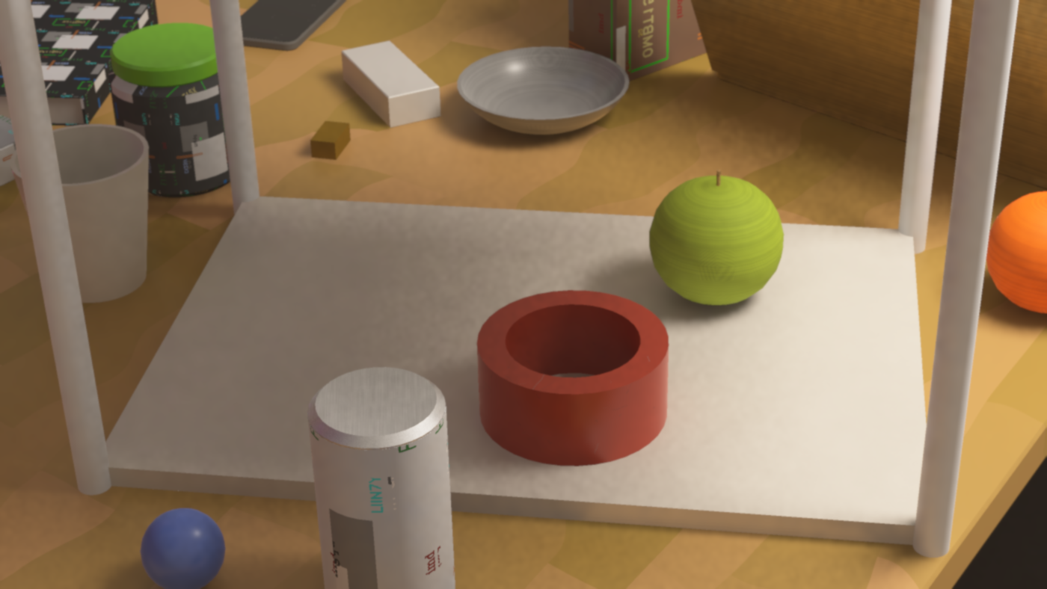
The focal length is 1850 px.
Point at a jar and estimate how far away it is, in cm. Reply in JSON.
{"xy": [173, 105], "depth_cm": 127.9}
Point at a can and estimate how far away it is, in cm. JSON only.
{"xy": [382, 481], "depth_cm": 86.9}
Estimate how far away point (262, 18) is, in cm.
157.8
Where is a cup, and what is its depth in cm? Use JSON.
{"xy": [103, 205], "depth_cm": 115.9}
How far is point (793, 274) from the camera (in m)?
1.189
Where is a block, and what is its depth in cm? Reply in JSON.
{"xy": [330, 140], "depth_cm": 136.4}
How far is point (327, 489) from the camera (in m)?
0.884
